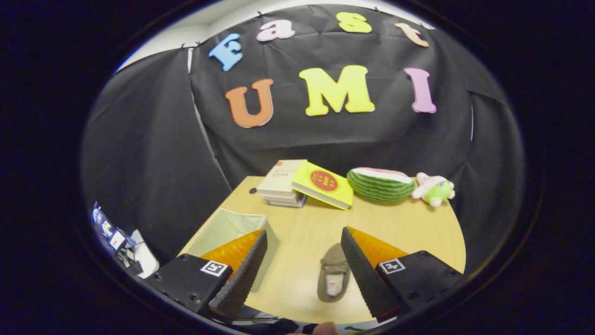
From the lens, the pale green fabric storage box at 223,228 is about 45.6 centimetres away.
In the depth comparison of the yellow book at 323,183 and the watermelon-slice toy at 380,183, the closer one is the watermelon-slice toy.
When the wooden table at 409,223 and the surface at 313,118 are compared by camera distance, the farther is the surface at 313,118.
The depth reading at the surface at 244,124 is 85.1 centimetres.
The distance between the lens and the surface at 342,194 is 58.9 centimetres.
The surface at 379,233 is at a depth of 43.8 centimetres.
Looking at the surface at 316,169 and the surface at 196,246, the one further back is the surface at 316,169.
